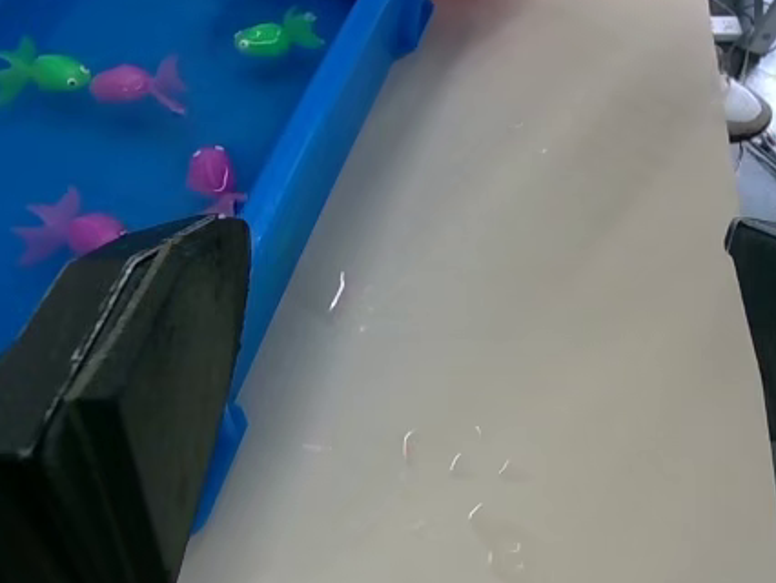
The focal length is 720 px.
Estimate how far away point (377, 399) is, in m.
0.256
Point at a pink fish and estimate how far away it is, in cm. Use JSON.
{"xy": [212, 170], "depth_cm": 27.2}
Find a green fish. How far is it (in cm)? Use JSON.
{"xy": [44, 70], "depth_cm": 27.5}
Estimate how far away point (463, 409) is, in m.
0.259
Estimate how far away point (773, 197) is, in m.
1.306
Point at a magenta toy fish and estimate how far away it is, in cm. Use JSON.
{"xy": [126, 82], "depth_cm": 28.1}
